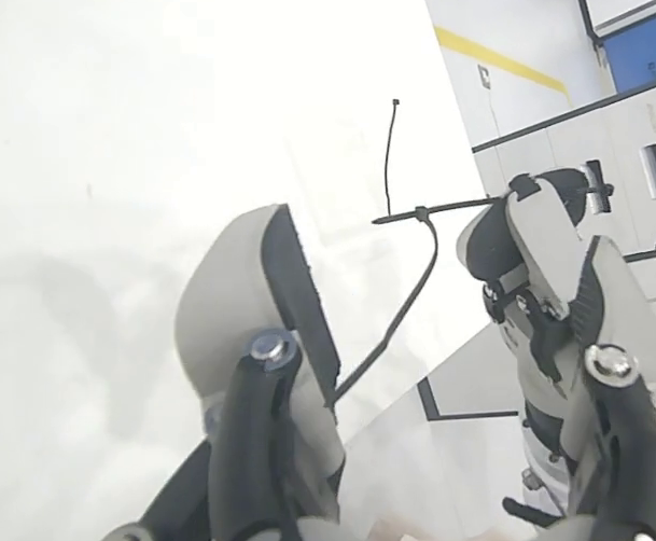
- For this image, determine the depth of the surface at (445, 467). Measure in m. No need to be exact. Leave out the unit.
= 1.27
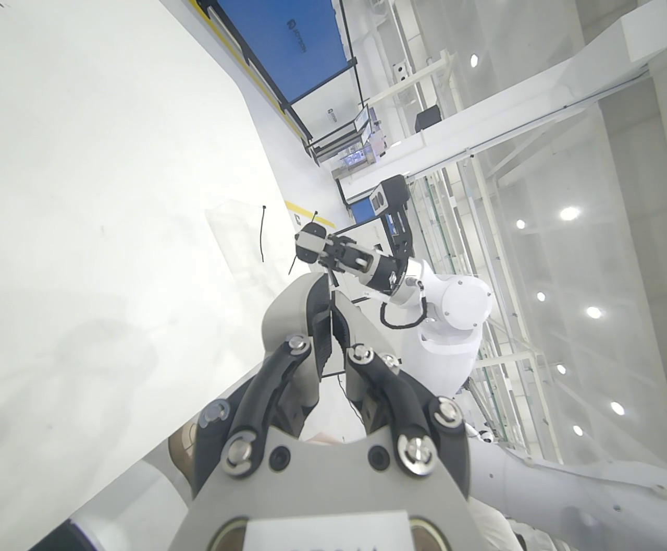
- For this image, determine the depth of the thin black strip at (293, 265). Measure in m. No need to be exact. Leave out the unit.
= 0.50
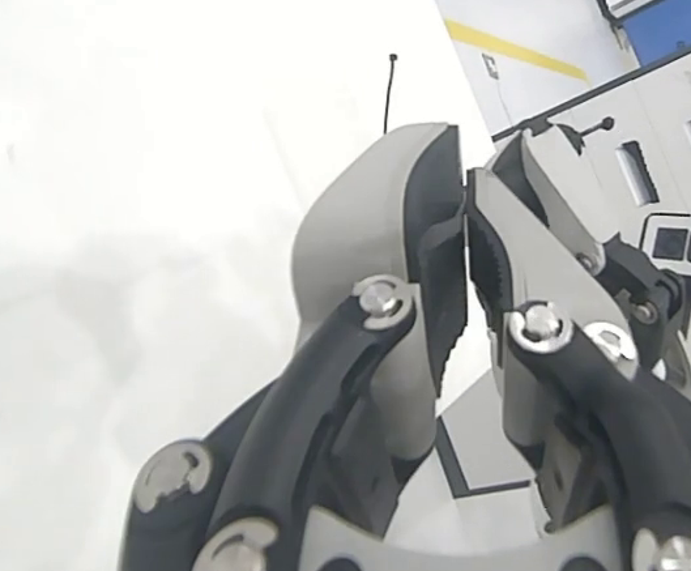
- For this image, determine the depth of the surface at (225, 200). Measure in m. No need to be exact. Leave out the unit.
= 0.29
